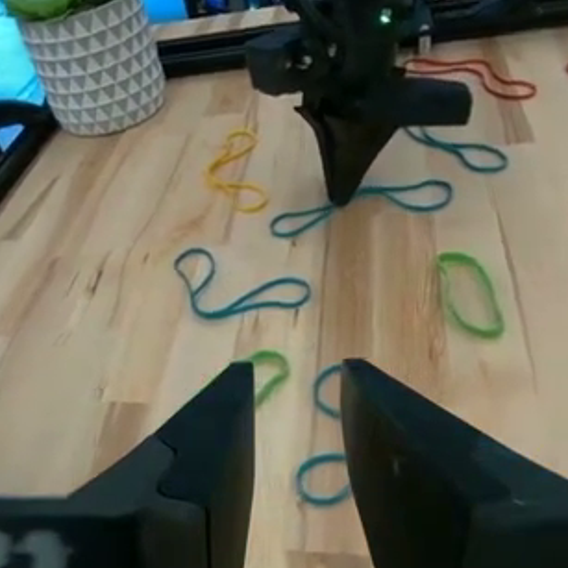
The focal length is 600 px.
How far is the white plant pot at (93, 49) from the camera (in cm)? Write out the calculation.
True size ≈ 12.0 cm
Opposite edges: (80, 14), (118, 130)
Size in pixels = √((118 - 80)² + (130 - 14)²) = 122 px
Depth = focal length · true size / size in pixels = 600 · 12.0 / 122 = 59.0 cm
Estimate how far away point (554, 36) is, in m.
0.621
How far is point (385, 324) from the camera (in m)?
0.379
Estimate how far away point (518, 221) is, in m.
0.425
